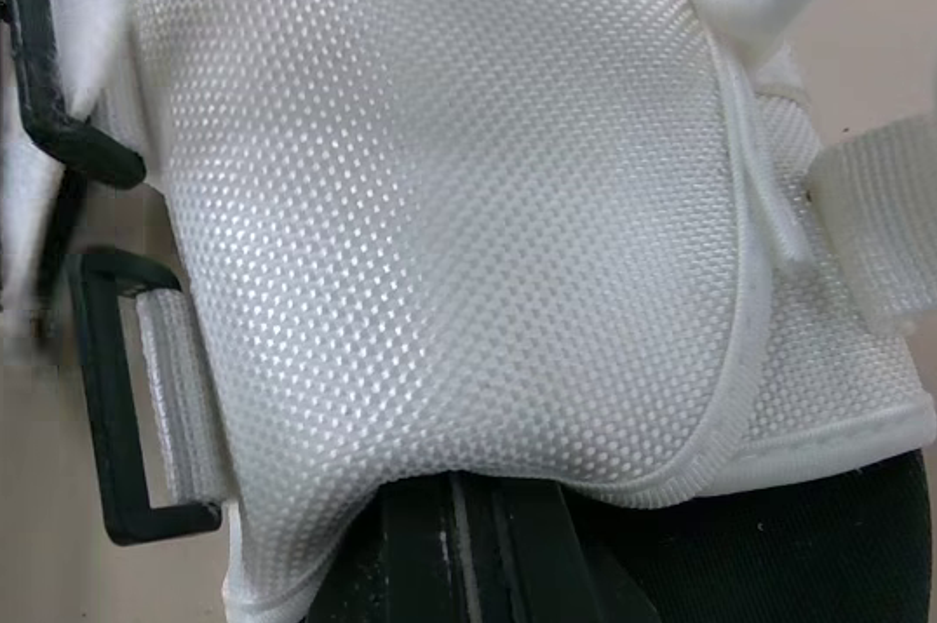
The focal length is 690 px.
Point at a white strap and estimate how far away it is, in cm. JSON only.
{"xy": [878, 183], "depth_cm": 9.2}
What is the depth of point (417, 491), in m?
0.068
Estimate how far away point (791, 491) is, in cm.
9.6
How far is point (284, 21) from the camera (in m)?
0.078
